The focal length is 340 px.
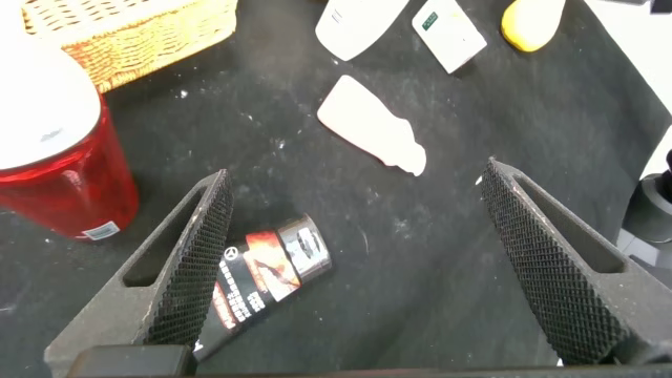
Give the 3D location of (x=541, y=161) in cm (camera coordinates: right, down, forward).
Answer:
(27.4, -3.4, 43.5)

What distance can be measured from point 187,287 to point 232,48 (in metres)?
0.282

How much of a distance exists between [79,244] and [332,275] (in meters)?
0.185

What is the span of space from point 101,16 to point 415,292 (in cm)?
35.3

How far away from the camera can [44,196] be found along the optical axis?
0.132m

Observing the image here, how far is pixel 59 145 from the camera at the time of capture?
111 millimetres

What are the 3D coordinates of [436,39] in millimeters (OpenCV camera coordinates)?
(128, -178, 404)

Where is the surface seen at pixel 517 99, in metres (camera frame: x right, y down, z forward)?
(0.253, -0.119, 0.454)

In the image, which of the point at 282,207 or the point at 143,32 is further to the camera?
the point at 282,207

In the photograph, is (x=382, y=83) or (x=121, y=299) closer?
(x=121, y=299)

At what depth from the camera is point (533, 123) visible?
1.484 ft

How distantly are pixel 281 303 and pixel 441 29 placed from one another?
1.143 ft

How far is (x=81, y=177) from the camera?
0.439ft

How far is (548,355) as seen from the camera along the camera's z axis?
1.145 feet

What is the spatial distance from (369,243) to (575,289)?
9.31 inches

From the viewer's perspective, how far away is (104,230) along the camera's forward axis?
211mm

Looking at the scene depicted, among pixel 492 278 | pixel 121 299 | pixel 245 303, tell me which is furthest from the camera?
pixel 492 278

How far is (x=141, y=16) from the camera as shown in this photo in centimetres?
22.3

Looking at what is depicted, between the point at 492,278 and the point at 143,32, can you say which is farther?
the point at 492,278

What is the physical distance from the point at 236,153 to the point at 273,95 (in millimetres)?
70

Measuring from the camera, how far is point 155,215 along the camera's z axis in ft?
0.819

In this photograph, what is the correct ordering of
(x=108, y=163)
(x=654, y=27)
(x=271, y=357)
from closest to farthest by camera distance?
(x=108, y=163), (x=271, y=357), (x=654, y=27)

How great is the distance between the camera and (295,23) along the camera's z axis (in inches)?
13.81
